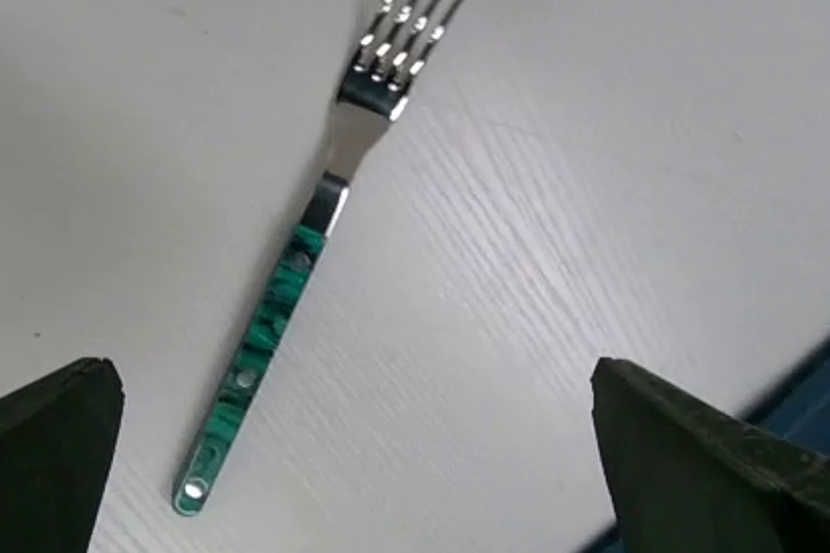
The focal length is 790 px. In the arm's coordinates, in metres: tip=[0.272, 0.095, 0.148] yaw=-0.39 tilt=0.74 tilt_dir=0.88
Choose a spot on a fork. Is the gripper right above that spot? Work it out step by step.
Fork: pixel (320, 225)
Going straight down, the gripper lands at: (265, 260)
Error right in the picture ≈ 0.019 m
Error up in the picture ≈ 0.012 m
Picture right, in the arm's axes = (cos(yaw), sin(yaw)) = (cos(-0.39), sin(-0.39)) = (0.925, -0.380)
Picture up, in the arm's axes = (-sin(yaw), cos(yaw)) = (0.380, 0.925)
Move = error right * picture right + error up * picture up = 0.019 * (0.925, -0.380) + 0.012 * (0.380, 0.925) = (0.022, 0.004) m
Goal = tip + move = (0.272, 0.095) + (0.022, 0.004) = (0.294, 0.099) m
Length of the move = sqrt(0.022^2 + 0.004^2) = 0.022 m
Lined up (within 0.02 m)? 0.022 >= 0.02, so no
